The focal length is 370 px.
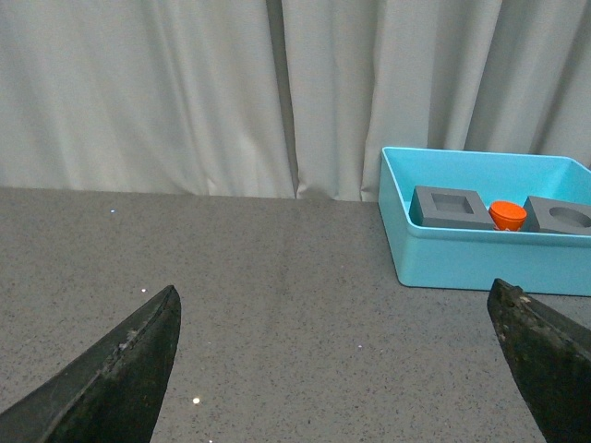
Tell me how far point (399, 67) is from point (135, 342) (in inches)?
22.05

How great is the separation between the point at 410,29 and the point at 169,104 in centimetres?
38.4

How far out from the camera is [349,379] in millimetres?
379

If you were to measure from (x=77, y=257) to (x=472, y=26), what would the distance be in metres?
0.656

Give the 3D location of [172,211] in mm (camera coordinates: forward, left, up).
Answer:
(639, 213, 27)

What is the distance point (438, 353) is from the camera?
1.341ft

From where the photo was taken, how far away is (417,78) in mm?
551

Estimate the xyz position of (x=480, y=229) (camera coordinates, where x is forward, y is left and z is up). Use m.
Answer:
(0.476, -0.241, -0.003)

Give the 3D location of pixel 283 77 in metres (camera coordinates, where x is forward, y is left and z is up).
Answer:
(0.566, 0.017, 0.231)

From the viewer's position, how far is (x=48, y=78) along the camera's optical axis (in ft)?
1.874

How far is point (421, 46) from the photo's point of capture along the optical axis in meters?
0.525

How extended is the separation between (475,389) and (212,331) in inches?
11.28

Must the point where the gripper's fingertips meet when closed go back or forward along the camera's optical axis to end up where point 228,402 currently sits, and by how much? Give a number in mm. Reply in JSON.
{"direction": "forward", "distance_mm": 253}

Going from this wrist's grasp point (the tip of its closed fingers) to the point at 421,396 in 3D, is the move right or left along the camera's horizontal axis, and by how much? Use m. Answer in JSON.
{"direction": "right", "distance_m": 0.116}

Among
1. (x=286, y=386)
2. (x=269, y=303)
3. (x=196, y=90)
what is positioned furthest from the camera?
(x=196, y=90)

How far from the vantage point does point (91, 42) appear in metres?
0.538

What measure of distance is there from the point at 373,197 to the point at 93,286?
1.558 feet

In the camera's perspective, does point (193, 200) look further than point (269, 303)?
Yes

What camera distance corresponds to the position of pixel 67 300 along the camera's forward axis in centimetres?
45.9

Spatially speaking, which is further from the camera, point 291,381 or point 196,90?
point 196,90

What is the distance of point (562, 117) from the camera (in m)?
0.619

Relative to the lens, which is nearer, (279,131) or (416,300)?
(416,300)

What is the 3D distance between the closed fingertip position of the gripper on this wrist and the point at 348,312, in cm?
37.0

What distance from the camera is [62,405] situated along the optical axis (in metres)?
0.060

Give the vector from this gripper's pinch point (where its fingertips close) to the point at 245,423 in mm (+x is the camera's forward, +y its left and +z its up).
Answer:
(236, 56, -162)

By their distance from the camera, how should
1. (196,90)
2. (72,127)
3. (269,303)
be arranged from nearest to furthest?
1. (269,303)
2. (196,90)
3. (72,127)

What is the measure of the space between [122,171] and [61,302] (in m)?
0.286
